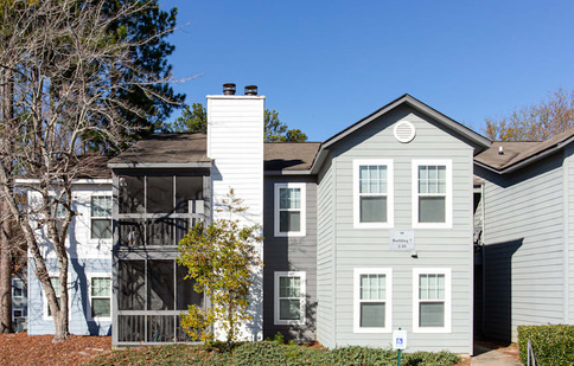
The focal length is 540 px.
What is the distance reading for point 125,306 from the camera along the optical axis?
1633 cm

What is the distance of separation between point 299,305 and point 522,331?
6798 millimetres

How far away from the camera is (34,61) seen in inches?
648

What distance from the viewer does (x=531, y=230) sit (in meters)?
15.6

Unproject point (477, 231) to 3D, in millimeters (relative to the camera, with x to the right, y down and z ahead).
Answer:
(6769, 1742, 19461)

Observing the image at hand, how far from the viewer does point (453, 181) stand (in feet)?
47.9

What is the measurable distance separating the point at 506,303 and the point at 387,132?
702 centimetres

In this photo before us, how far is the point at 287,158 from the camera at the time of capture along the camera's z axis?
18.9 m

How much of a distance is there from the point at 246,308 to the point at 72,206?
23.6ft

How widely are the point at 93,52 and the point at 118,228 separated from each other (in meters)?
5.84

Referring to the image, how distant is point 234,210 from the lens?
16119 mm

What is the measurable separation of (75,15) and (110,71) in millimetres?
2596

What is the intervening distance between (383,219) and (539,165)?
4.66 metres

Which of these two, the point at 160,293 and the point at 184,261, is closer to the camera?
the point at 184,261

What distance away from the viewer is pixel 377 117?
14.7m

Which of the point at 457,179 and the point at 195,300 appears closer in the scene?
the point at 457,179

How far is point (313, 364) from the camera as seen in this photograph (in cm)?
1303

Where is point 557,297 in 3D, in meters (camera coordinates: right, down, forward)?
(6.88, 2.93, 13.92)

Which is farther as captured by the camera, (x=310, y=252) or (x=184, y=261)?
(x=310, y=252)

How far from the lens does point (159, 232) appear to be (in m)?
16.1

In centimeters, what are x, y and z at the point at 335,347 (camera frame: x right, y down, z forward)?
(125, 432, 1408)
